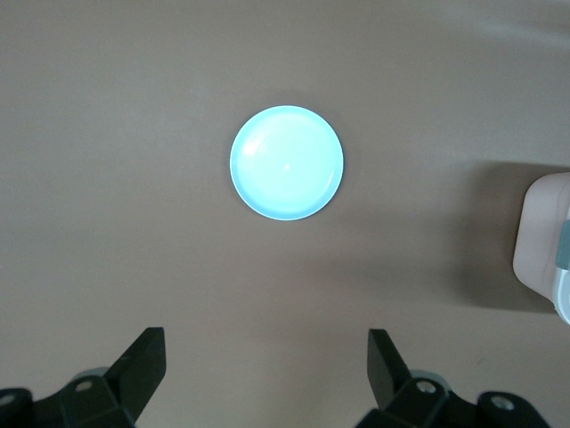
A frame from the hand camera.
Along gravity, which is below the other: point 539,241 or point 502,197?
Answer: It's point 502,197.
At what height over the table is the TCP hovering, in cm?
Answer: I'd estimate 43.6cm.
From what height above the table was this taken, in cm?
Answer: The camera is at 59.1cm.
